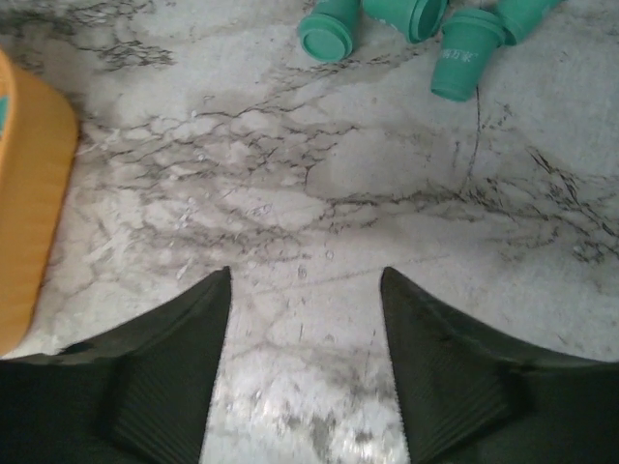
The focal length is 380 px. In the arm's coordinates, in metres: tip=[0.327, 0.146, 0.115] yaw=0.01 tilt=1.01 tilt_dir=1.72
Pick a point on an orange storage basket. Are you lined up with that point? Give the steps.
Orange storage basket: at (40, 135)
Going straight down, the gripper lands at: (339, 279)
Gap right in the picture ≈ -0.198 m
Gap up in the picture ≈ 0.099 m
Picture right, in the arm's axes = (cos(yaw), sin(yaw)) = (cos(0.01), sin(0.01)) = (1.000, 0.010)
Picture up, in the arm's axes = (-sin(yaw), cos(yaw)) = (-0.010, 1.000)
Move = gap right · picture right + gap up · picture up = -0.198 · (1.000, 0.010) + 0.099 · (-0.010, 1.000) = (-0.199, 0.097) m
New position = tip + move = (0.327, 0.146) + (-0.199, 0.097) = (0.128, 0.243) m
Distance to move = √((-0.199)² + 0.097²) = 0.221 m
Lined up (within 0.02 m)? 0.221 ≥ 0.02, so no
